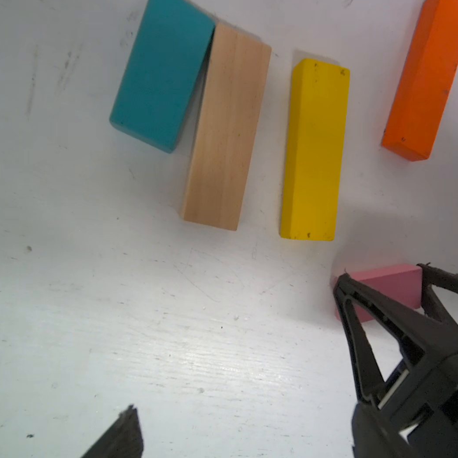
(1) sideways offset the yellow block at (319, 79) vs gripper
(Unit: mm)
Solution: 35 mm to the right.
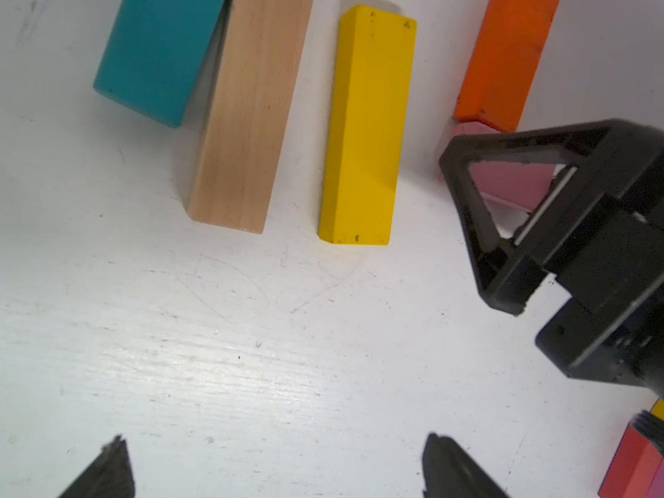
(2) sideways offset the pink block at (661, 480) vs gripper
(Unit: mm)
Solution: 289 mm to the right.
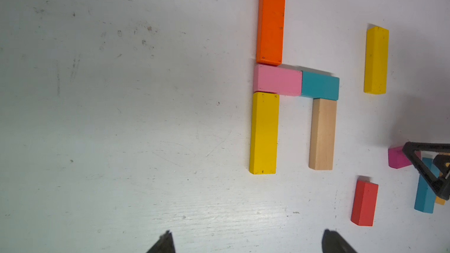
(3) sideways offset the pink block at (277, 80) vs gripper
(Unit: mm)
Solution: 29 mm to the right.
